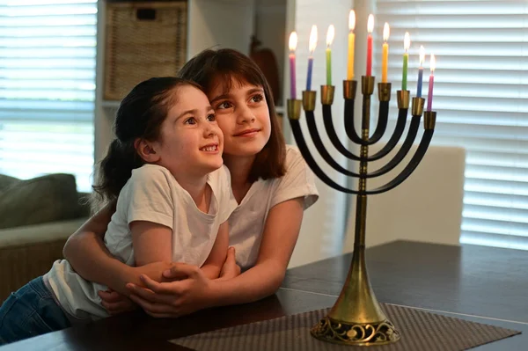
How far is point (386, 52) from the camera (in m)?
2.103
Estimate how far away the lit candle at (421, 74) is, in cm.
217.2
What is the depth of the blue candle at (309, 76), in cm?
203.0
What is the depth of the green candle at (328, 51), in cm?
204.3
